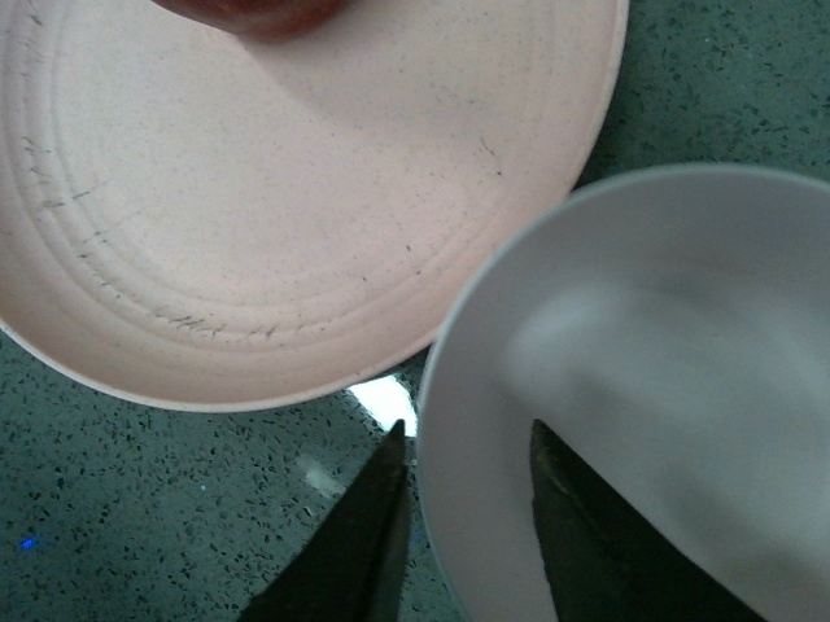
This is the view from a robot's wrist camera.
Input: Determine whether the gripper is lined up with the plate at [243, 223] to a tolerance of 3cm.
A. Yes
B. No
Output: B.
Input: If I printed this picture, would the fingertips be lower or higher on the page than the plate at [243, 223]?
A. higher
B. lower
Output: B.
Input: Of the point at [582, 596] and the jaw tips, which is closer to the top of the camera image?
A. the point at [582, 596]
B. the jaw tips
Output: B.
